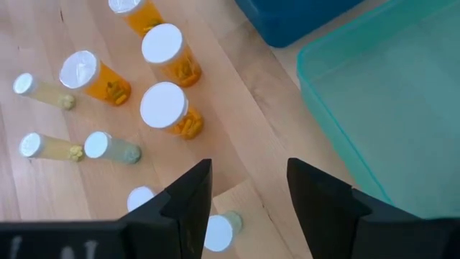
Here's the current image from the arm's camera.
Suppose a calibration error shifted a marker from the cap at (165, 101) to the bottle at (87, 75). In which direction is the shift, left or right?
Left
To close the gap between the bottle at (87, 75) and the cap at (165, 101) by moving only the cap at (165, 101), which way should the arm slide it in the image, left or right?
Left
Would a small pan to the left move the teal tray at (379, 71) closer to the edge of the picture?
Yes
